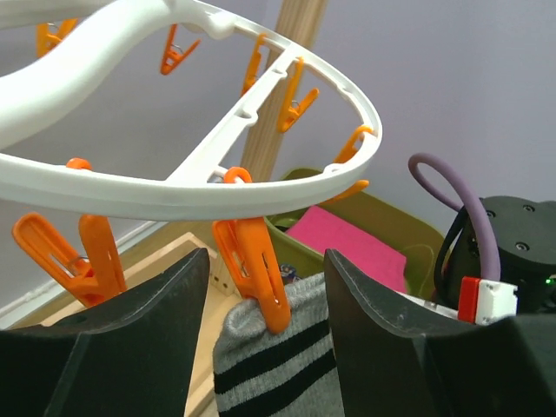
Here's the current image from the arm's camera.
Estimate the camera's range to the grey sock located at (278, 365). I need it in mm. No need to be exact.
168 millimeters
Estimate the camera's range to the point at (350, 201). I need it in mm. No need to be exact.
789 millimeters
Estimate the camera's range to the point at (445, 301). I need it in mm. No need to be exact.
222 millimeters
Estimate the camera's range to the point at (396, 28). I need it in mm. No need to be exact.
657 millimeters
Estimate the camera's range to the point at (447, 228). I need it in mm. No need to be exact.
785 millimeters
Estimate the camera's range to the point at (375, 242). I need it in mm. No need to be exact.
773 millimeters
